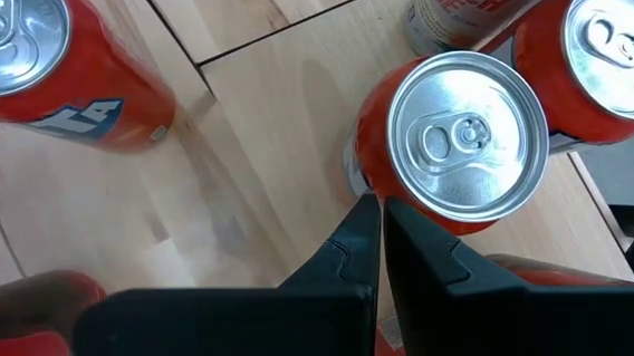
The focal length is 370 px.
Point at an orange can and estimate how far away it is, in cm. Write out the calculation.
Pixel: (447, 145)
Endpoints: (364, 101), (543, 173)
Size in pixels = sqrt((543 - 364)^2 + (173 - 101)^2) = 193 px
Real size ≈ 6.2 cm
Distance = focal length * real size / size in pixels = 370 * 6.2 / 193 = 11.9 cm
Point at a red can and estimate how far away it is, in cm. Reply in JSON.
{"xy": [79, 93], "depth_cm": 15.1}
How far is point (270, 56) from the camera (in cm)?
23.0
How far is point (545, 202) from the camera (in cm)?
24.8
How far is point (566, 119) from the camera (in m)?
0.133
